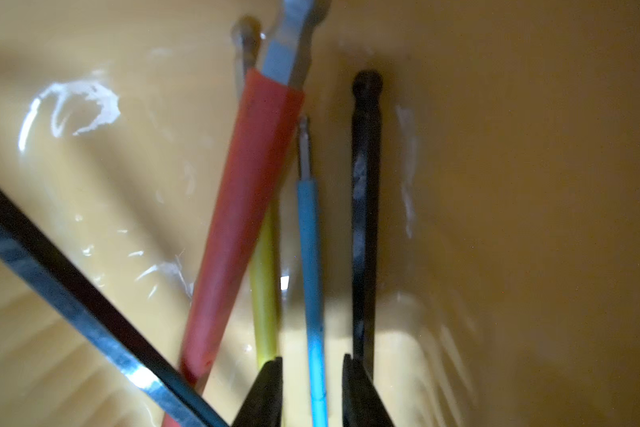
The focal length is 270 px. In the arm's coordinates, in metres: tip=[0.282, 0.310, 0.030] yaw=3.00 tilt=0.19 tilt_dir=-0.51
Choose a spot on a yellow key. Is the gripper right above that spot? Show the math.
Yellow key: at (264, 301)
Spot straight below the gripper: (312, 354)
Offset right in the picture: about -0.016 m
Offset up in the picture: about 0.023 m
Picture right, in the arm's axes = (cos(yaw), sin(yaw)) = (cos(3.00), sin(3.00)) = (-0.990, 0.141)
Picture up, in the arm's axes = (-sin(yaw), cos(yaw)) = (-0.141, -0.990)
Move = offset right * picture right + offset up * picture up = -0.016 * (-0.990, 0.141) + 0.023 * (-0.141, -0.990) = (0.013, -0.025) m
Target = tip + move = (0.282, 0.310) + (0.013, -0.025) = (0.295, 0.285) m
Distance to move = sqrt(0.013^2 + (-0.025)^2) = 0.028 m
Lined up (within 0.02 m)? 0.028 >= 0.02, so no
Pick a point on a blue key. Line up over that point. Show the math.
Blue key: at (309, 239)
Spot straight below the gripper: (312, 354)
Offset right in the picture: about -0.001 m
Offset up in the picture: about 0.044 m
Picture right, in the arm's axes = (cos(yaw), sin(yaw)) = (cos(3.00), sin(3.00)) = (-0.990, 0.141)
Picture up, in the arm's axes = (-sin(yaw), cos(yaw)) = (-0.141, -0.990)
Move = offset right * picture right + offset up * picture up = -0.001 * (-0.990, 0.141) + 0.044 * (-0.141, -0.990) = (-0.005, -0.044) m
Target = tip + move = (0.282, 0.310) + (-0.005, -0.044) = (0.277, 0.266) m
Distance to move = sqrt((-0.005)^2 + (-0.044)^2) = 0.044 m
Lined up already (within 0.02 m)? 0.044 >= 0.02, so no
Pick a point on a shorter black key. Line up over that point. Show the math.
Shorter black key: at (366, 219)
Spot straight below the gripper: (312, 354)
Offset right in the picture: about 0.015 m
Offset up in the picture: about 0.051 m
Picture right, in the arm's axes = (cos(yaw), sin(yaw)) = (cos(3.00), sin(3.00)) = (-0.990, 0.141)
Picture up, in the arm's axes = (-sin(yaw), cos(yaw)) = (-0.141, -0.990)
Move = offset right * picture right + offset up * picture up = 0.015 * (-0.990, 0.141) + 0.051 * (-0.141, -0.990) = (-0.022, -0.048) m
Target = tip + move = (0.282, 0.310) + (-0.022, -0.048) = (0.260, 0.262) m
Distance to move = sqrt((-0.022)^2 + (-0.048)^2) = 0.053 m
Lined up already (within 0.02 m)? 0.053 >= 0.02, so no
